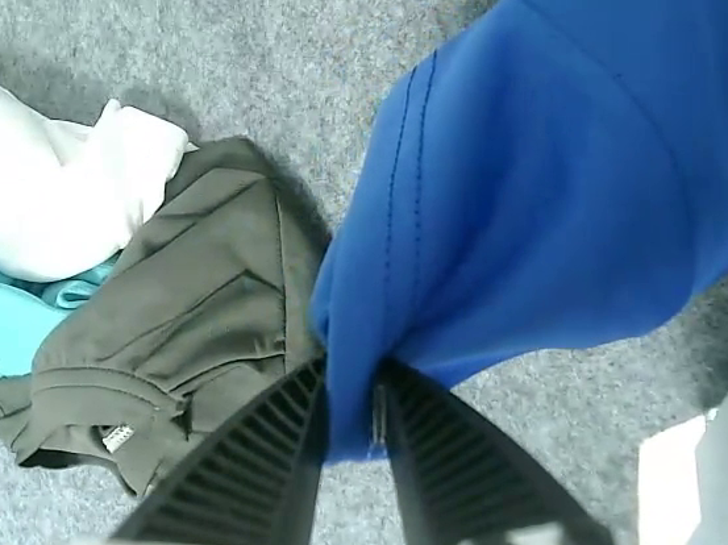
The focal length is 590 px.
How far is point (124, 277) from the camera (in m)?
0.229
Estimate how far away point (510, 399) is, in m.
0.226
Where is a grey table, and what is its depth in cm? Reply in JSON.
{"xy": [240, 26], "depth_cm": 23.9}
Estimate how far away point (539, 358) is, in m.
0.215
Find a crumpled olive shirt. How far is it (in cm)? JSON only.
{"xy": [175, 329], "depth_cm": 22.8}
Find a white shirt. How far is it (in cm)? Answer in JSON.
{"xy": [55, 199], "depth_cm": 24.1}
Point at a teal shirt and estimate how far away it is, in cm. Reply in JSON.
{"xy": [17, 329], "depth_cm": 24.6}
